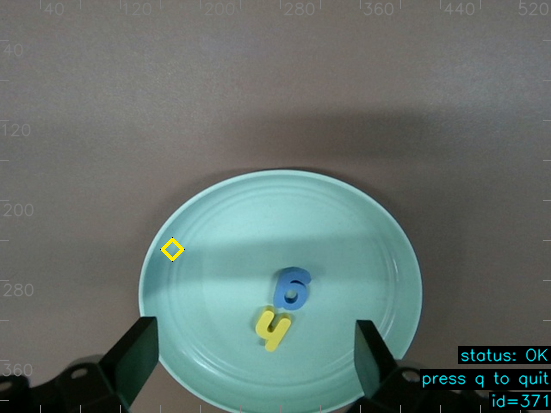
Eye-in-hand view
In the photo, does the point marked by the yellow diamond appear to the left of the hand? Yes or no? yes
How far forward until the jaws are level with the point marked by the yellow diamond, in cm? 7.7 centimeters
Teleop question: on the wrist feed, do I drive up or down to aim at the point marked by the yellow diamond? up
